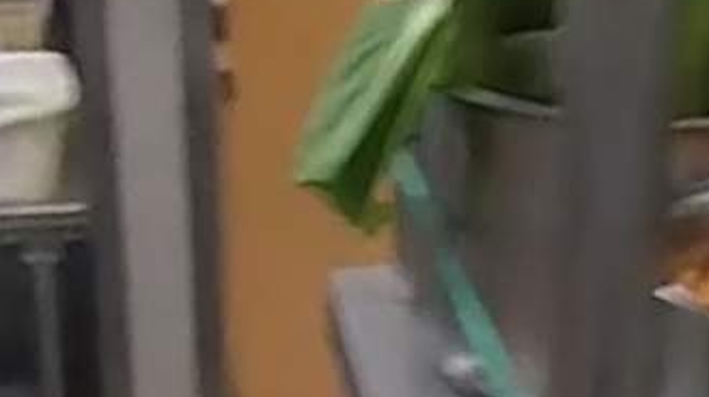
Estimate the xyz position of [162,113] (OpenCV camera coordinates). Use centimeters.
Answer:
(-21.9, -9.7, 173.7)

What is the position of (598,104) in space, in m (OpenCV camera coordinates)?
(0.052, -0.020, 0.316)

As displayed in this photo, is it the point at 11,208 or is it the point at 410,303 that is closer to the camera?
the point at 410,303

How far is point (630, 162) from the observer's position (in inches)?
12.58

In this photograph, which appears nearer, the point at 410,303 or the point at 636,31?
the point at 636,31

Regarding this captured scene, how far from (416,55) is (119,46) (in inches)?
51.05

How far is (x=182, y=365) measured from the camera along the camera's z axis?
181.0 centimetres

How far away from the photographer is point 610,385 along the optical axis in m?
0.336

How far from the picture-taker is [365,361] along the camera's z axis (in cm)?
56.3

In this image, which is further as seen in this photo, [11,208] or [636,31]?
[11,208]

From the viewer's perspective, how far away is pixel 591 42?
1.021 ft

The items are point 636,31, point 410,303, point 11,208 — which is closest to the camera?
point 636,31

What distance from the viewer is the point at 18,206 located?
191.9cm

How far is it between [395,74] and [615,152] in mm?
140

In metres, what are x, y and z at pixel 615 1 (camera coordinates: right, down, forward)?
(0.054, -0.041, 0.307)

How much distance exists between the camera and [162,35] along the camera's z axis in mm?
1714

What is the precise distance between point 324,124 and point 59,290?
4.550ft

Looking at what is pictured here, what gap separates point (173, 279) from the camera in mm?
1776

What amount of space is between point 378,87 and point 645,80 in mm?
145

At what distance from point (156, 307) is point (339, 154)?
1355 millimetres

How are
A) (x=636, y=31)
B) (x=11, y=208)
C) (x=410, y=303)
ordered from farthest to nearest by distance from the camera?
1. (x=11, y=208)
2. (x=410, y=303)
3. (x=636, y=31)

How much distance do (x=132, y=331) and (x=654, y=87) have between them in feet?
4.869

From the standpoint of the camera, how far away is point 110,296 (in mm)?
1738
